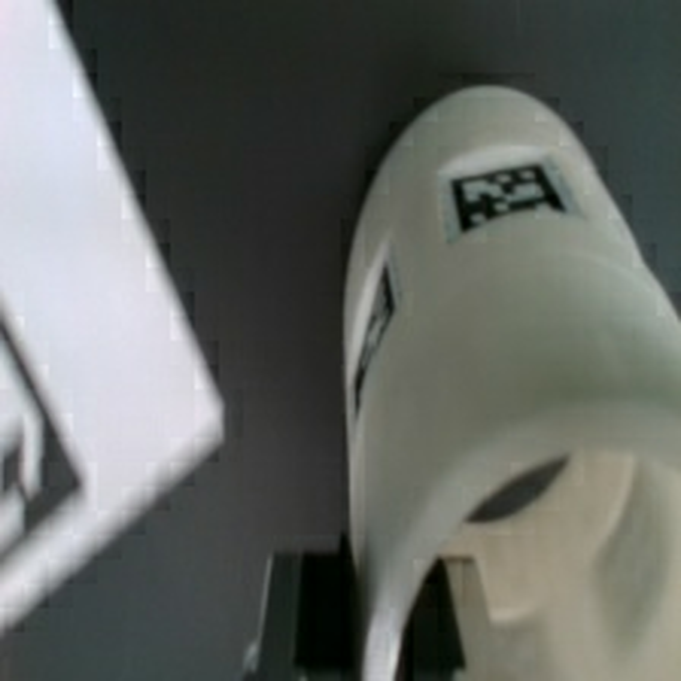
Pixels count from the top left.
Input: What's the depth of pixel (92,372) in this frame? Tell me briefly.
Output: The distance from the camera to pixel (92,372) is 16.6 centimeters.
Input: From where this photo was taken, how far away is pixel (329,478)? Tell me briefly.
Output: The camera sees pixel (329,478) at a depth of 17.9 centimeters.
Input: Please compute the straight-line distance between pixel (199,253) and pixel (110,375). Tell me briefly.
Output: The segment joining pixel (199,253) and pixel (110,375) has a length of 4.0 centimeters.
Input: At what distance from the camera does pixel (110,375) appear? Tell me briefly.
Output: Pixel (110,375) is at a depth of 16.6 centimeters.
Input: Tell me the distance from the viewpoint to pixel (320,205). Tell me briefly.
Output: The distance between the lens and pixel (320,205) is 16.0 centimeters.
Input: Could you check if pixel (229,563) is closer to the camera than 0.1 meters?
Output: nope
